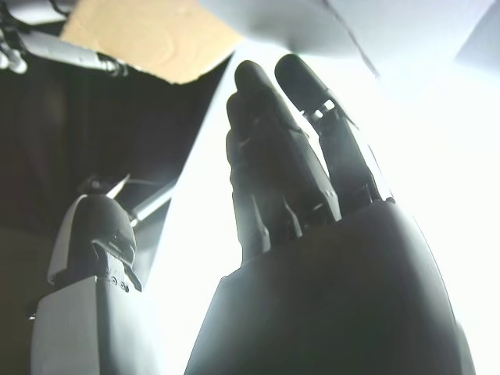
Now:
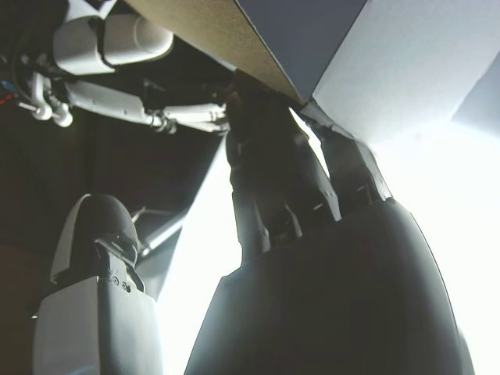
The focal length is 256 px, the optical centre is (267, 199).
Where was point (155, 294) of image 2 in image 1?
[147, 270]
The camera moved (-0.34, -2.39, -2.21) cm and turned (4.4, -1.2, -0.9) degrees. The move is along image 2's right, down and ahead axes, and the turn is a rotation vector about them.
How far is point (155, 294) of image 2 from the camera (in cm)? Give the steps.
In image 1: (147, 270)
Lens distortion: small
Corrected for the turn = (147, 270) rotated by (-4.4, 1.2, 0.9) degrees = (149, 289)
Shift in x = 149 - 155 = -6 px, too small to triangulate
Depth by eye: about 60.0 cm
